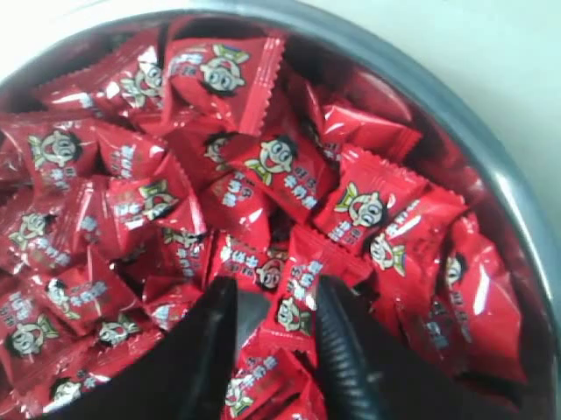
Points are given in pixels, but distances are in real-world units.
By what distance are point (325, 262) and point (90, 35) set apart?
107 millimetres

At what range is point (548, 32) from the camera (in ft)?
0.462

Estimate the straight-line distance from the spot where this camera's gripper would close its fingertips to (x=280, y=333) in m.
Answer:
0.031

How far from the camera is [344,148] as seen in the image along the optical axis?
140mm

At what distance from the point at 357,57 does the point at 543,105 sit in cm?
6.8

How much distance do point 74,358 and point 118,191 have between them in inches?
2.74

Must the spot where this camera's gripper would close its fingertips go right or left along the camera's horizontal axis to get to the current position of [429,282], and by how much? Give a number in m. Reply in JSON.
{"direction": "right", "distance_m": 0.047}

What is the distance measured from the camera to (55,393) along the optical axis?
0.163 m

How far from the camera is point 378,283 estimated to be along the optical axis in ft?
0.482

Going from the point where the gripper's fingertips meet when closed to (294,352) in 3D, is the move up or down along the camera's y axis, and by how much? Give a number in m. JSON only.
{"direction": "down", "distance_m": 0.025}

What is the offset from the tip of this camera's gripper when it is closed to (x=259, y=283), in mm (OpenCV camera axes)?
(-7, 1, 32)

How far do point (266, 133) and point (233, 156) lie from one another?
0.013m

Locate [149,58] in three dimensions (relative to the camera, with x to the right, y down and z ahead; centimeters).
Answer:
(-4.4, -4.5, 14.6)

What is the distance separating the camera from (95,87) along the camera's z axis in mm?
150

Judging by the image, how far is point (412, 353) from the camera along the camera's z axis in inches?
3.15

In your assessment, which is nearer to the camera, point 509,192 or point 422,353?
point 509,192

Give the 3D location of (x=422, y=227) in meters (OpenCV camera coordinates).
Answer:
(0.044, 0.011, 0.133)

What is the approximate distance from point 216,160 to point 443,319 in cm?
8.7

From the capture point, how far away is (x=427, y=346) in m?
0.137

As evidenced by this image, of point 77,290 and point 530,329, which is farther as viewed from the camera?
point 77,290

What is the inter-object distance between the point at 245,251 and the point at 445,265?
6.5 centimetres

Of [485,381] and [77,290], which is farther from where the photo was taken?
[77,290]

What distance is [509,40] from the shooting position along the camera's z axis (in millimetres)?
144

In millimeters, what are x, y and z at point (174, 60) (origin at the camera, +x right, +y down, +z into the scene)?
(-31, -40, 131)

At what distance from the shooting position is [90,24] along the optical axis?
5.48 inches
